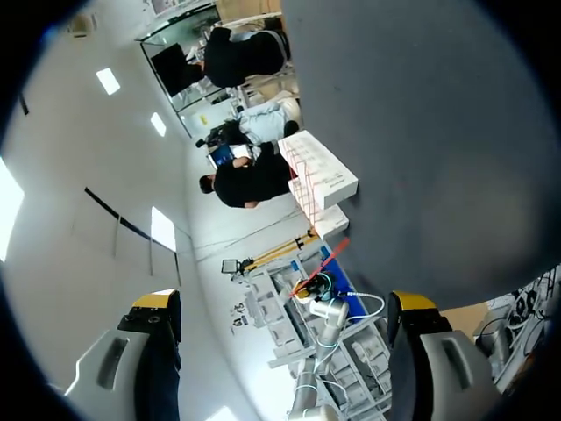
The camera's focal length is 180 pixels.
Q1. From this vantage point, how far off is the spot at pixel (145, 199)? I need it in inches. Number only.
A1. 87.3

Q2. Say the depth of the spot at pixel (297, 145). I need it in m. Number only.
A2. 0.556

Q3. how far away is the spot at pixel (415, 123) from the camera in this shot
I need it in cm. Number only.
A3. 19.7

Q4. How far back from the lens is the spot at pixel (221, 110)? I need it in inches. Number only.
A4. 185.0

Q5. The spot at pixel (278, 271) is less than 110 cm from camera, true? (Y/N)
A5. N

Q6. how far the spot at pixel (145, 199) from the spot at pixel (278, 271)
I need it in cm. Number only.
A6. 231.6

